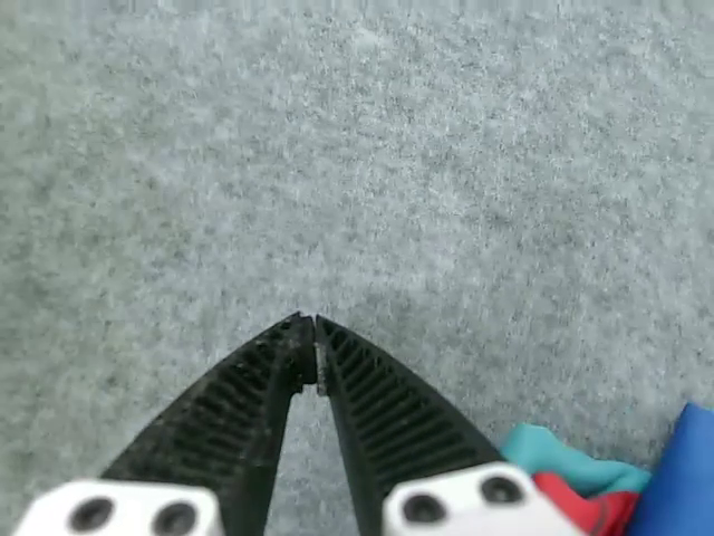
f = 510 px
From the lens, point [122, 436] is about 0.15 m away.
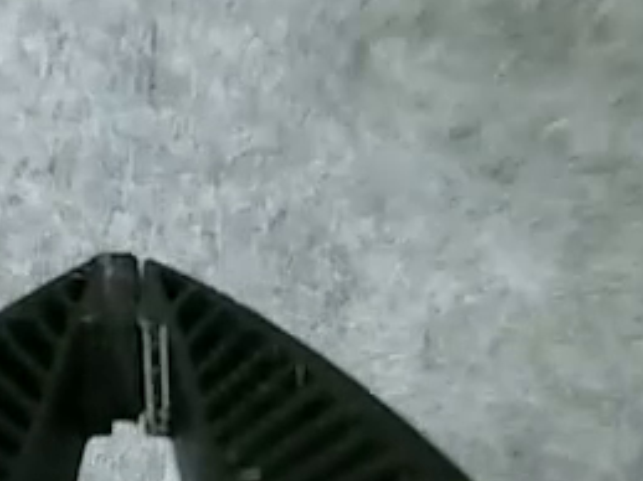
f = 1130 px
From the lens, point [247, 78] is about 0.20 m away.
